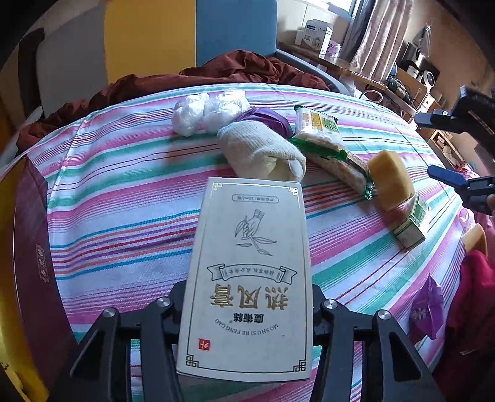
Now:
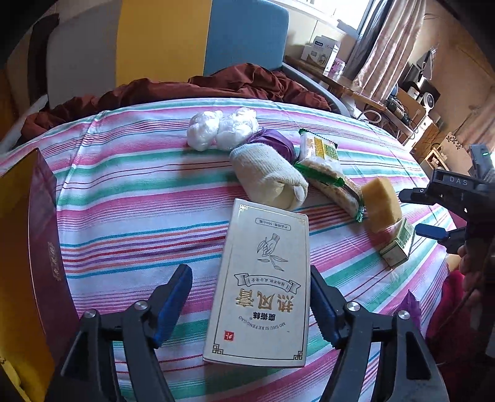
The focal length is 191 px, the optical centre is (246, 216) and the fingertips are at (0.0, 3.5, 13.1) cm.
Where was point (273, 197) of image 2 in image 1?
[264, 173]
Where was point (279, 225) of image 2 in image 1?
[262, 199]
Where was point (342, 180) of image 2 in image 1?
[344, 153]
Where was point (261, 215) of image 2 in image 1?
[239, 190]
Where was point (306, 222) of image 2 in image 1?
[299, 193]
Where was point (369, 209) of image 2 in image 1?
[378, 185]
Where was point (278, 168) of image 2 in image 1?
[268, 142]
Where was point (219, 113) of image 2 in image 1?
[205, 95]
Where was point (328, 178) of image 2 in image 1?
[329, 152]
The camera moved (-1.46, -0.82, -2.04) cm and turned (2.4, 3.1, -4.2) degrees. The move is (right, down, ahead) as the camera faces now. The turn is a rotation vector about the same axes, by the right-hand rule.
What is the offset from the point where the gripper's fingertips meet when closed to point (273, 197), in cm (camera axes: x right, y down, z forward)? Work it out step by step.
In image 1: (264, 173)
Lens distortion: small
Corrected for the turn = (264, 173) rotated by (-2.4, -3.1, 4.2) degrees = (256, 183)
Shift in x = 256 - 273 = -17 px
Pixels from centre = 256 - 246 = 10 px
Depth = (focal length * move right - pixels from centre * move ahead) / shift = (191 * (-1.46) - 10 * (-2.04)) / (-17) = (-278.86 - (-20.4)) / (-17) = -258.46 / (-17) = 15.2 cm
Right of the camera = (x - centre x) * depth / focal length = (273 - 246) * 15.2 / 191 = 2.1 cm
Down from the camera = (y - centre y) * depth / focal length = (197 - 216) * 15.2 / 191 = -1.5 cm
Offset = (right, down, depth) - fingertips = (2.1, -1.5, 15.2) - (0.0, 3.5, 13.1) = (2.1, -5.0, 2.1) cm
Would the fingertips close on that exact spot? no
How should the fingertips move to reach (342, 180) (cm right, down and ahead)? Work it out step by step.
In image 1: (344, 153)
Lens distortion: too large to triangulate
Depth by eye ~ 18.0 cm
Right of the camera ~ 10.1 cm
Down from the camera ~ -3.7 cm
Offset = (right, down, depth) - fingertips = (10.1, -3.7, 18.0) - (0.0, 3.5, 13.1) = (10.1, -7.2, 4.9) cm
Would the fingertips close on that exact spot? no
